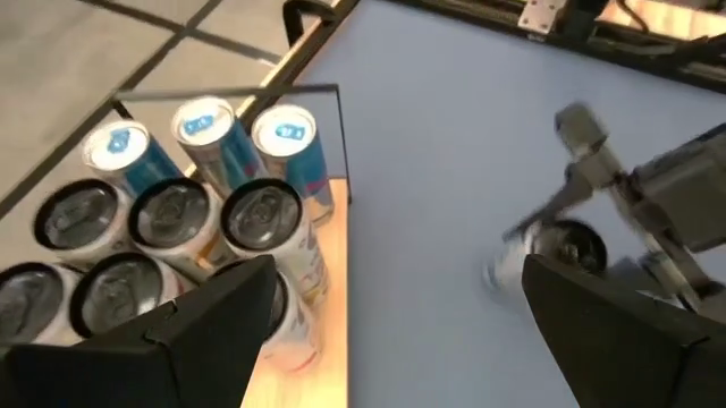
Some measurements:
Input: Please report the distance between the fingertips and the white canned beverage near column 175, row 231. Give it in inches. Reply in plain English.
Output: Around 7.1 inches to the white canned beverage near column 175, row 231.
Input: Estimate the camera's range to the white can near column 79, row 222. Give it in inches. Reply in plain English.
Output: Its depth is about 9.0 inches.
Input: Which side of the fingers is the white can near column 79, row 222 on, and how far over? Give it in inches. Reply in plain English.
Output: Probably 7.5 inches to the left.
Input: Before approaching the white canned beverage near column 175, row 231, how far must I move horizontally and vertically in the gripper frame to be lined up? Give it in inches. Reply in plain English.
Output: In gripper coordinates, pointing the fingers straight at the white canned beverage near column 175, row 231 calls for a shift of 5.2 inches to the left and 1.5 inches down.
